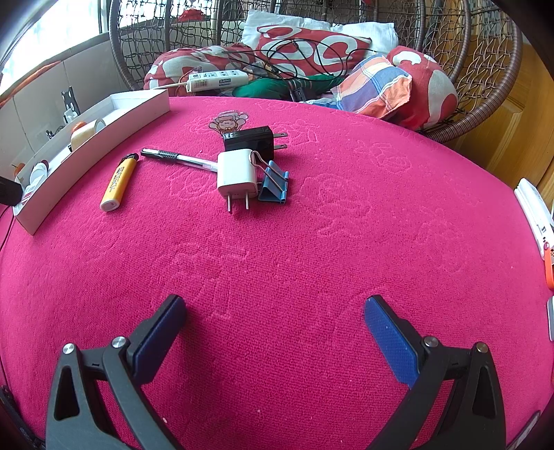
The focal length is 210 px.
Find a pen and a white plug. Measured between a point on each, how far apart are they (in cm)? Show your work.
Pen: pixel (170, 156), depth ≈ 18.9 cm
White plug: pixel (237, 181), depth ≈ 13.8 cm
Difference across the image ≈ 9.3 cm
Depth difference = 18.9 − 13.8 = 5.1 cm
Straight-line distance = √(difference across the image² + depth difference²) = √(9.3² + 5.1²) = 10.6 cm
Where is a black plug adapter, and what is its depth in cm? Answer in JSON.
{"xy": [258, 139], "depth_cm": 16.9}
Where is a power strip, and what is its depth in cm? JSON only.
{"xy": [222, 78], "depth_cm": 34.6}
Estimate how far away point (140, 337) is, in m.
0.067
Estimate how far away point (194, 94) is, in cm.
35.9
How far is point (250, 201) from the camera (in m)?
0.160
